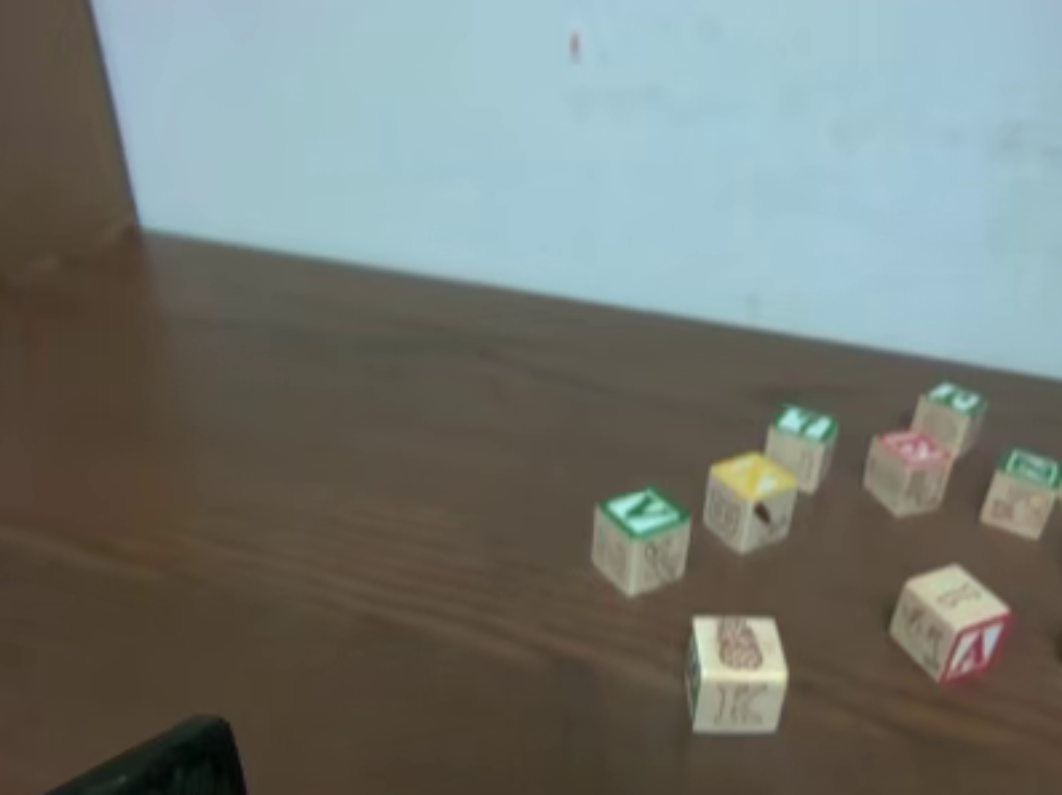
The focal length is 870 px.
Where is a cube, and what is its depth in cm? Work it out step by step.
Position in the image: (739, 673)
Opposite edges: (735, 616), (735, 732)
Size in the image = 732 - 616 = 116 px
True size ~ 4.0 cm
Distance = focal length * true size / size in the image = 870 * 4.0 / 116 = 30.0 cm
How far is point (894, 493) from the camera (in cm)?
43.2
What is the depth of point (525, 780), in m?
0.286
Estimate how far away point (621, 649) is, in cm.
34.0
